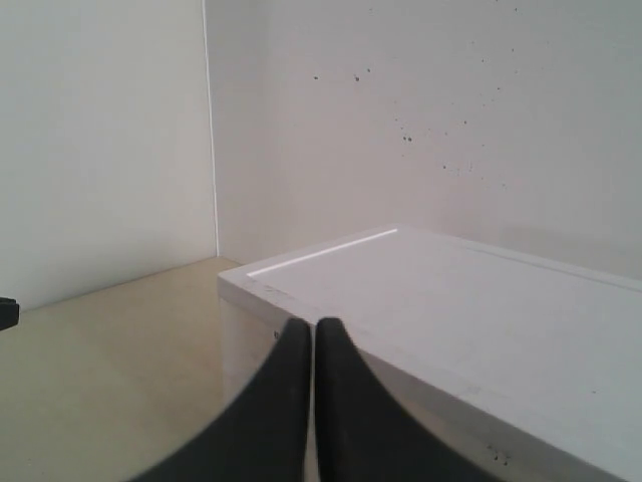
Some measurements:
The spot at x=175, y=294 or the spot at x=411, y=366, farther from camera? Format: JSON

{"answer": "spot at x=175, y=294"}

Is the spot at x=60, y=345 further back in the scene than the spot at x=399, y=268? Format: JSON

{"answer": true}

What's the distance from my viewpoint to the spot at x=323, y=336? Report lengths in meters. Format: JSON

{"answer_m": 0.104}

Between the spot at x=416, y=291 and the spot at x=535, y=391, which is at greater depth? Format: JSON

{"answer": "spot at x=416, y=291"}

How far is it from the spot at x=60, y=345 over to the spot at x=175, y=294? Report lengths in meters. Format: JSON

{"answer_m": 0.236}

Distance between the spot at x=399, y=268 and the spot at x=411, y=366 please
Report lengths in meters. Format: JSON

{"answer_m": 0.169}

